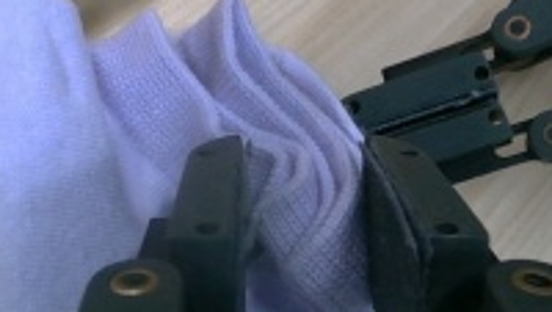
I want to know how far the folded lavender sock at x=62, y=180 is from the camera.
9.0 cm
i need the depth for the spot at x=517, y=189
17.8 cm
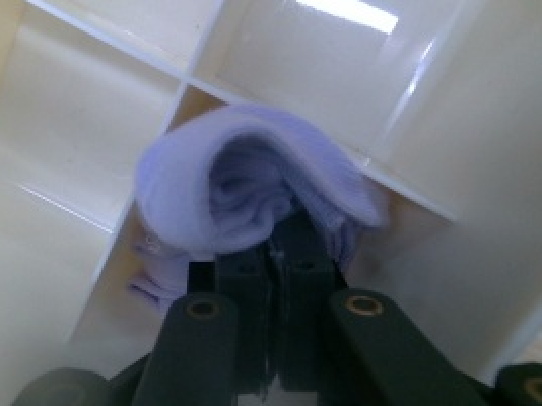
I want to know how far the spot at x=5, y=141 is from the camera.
12.8 cm
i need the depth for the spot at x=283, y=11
12.0 cm
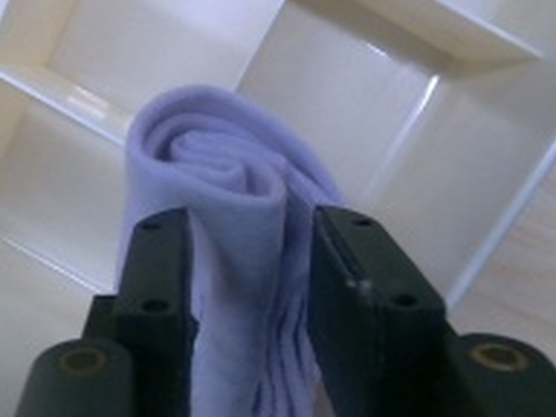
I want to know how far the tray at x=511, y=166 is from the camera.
13.4 cm
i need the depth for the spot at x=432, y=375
7.7 cm
